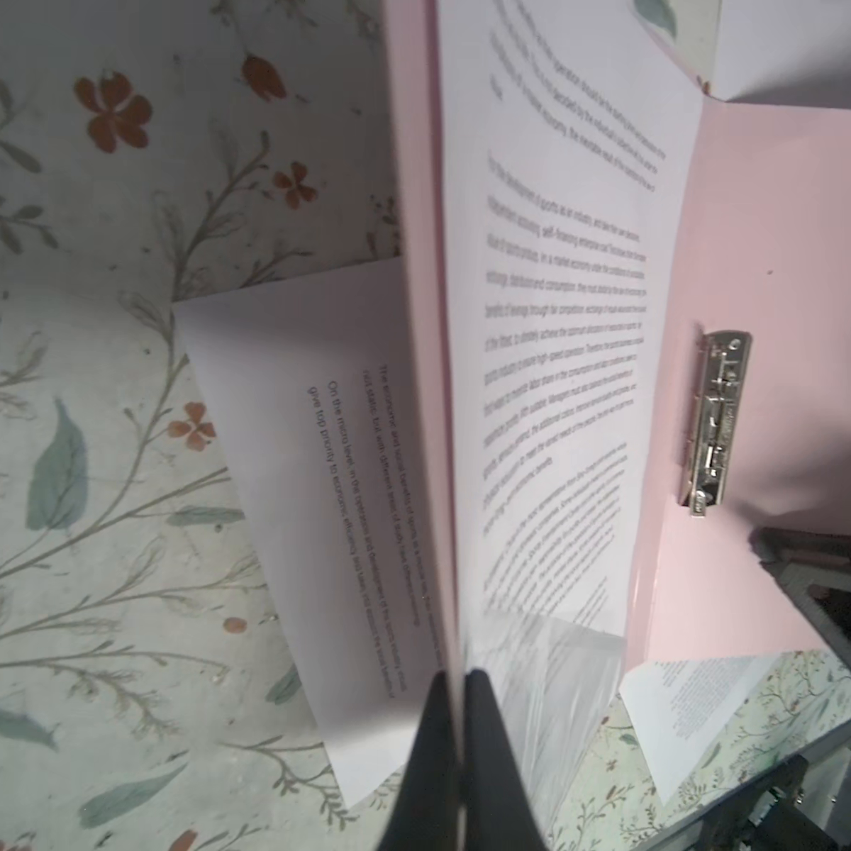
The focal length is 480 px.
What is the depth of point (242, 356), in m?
0.150
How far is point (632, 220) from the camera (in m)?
0.188
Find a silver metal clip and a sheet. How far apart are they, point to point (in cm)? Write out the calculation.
Silver metal clip: at (723, 359), depth ≈ 25.1 cm
Sheet: at (303, 344), depth ≈ 15.8 cm
Gap across the image ≈ 19.1 cm
Depth gap = 25.1 - 15.8 = 9.3 cm
Straight-line distance = √(gap across the image² + depth gap²) = √(19.1² + 9.3²) = 21.2 cm
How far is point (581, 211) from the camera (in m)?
0.154
